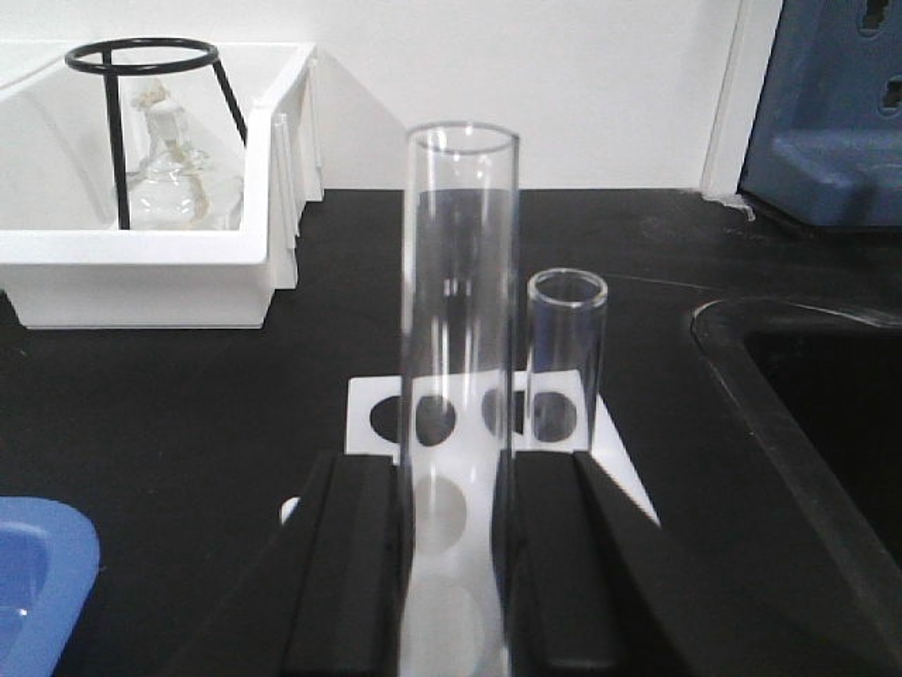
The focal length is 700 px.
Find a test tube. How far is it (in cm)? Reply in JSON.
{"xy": [458, 380], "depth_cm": 10.7}
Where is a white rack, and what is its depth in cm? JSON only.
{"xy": [564, 430], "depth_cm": 19.3}
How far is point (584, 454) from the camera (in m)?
0.111
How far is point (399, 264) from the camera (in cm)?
46.2
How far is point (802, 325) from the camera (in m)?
0.412
